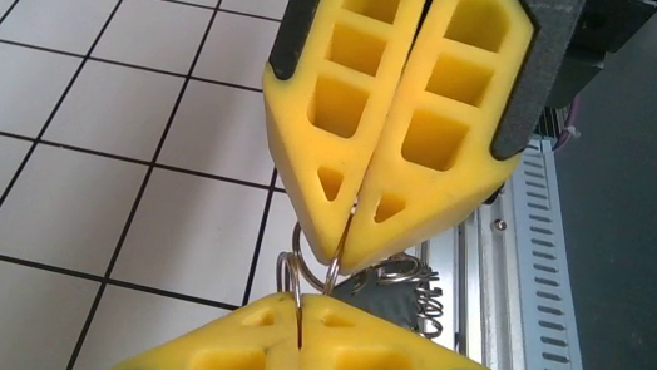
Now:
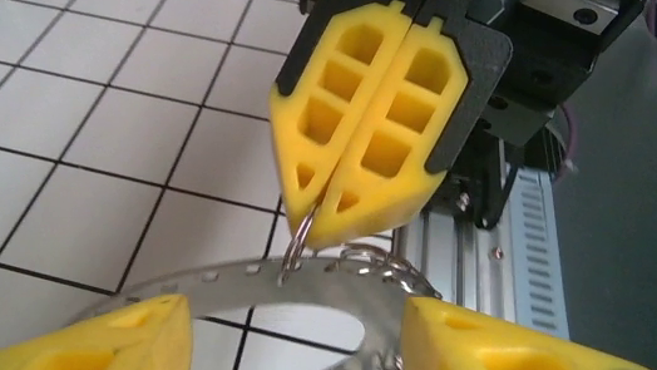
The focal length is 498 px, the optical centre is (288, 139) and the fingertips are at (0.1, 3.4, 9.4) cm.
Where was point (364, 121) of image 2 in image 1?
[398, 98]
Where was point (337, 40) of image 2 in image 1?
out of view
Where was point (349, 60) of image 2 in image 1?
[363, 21]
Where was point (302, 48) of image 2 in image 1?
[299, 11]
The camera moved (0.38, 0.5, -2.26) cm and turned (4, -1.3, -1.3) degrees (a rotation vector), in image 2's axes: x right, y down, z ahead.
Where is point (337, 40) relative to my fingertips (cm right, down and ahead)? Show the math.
In image 1: out of view, so can't triangulate
Depth by eye ≈ 13.1 cm
Right of the camera = (x - centre x) · depth / focal length = (337 - 288) · 13.1 / 498 = 1.3 cm
Down from the camera = (y - centre y) · depth / focal length = (40 - 139) · 13.1 / 498 = -2.6 cm
Offset = (right, down, depth) - fingertips = (1.3, -2.6, 13.1) - (0.1, 3.4, 9.4) = (1.2, -6.0, 3.7) cm
Between the fingers? no
